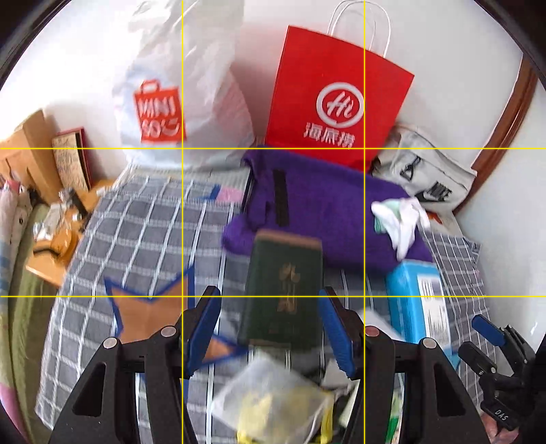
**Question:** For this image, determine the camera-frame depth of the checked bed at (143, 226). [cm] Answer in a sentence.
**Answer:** The distance between the lens and the checked bed at (143, 226) is 27.0 cm.

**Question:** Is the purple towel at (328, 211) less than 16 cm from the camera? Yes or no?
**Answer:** no

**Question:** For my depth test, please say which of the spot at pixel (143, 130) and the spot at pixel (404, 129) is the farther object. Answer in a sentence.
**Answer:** Ranking the spot at pixel (143, 130) and the spot at pixel (404, 129) by depth, the farther comes out as the spot at pixel (404, 129).

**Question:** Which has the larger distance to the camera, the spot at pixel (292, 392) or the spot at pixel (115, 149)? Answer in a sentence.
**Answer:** Checking the spot at pixel (292, 392) against the spot at pixel (115, 149), the farther from the camera turns out to be the spot at pixel (115, 149).

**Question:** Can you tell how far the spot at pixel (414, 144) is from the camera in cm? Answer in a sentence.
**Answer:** The estimated depth of the spot at pixel (414, 144) from the camera is 33.9 cm.

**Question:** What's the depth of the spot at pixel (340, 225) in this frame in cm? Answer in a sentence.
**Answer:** From the lens, the spot at pixel (340, 225) is about 33.7 cm away.

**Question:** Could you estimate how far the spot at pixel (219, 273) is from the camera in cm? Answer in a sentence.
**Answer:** From the viewpoint of this photo, the spot at pixel (219, 273) is 25.4 cm away.

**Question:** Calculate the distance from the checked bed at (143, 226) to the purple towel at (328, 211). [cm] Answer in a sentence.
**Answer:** The estimated distance from the purple towel at (328, 211) to the checked bed at (143, 226) is 29.9 cm.

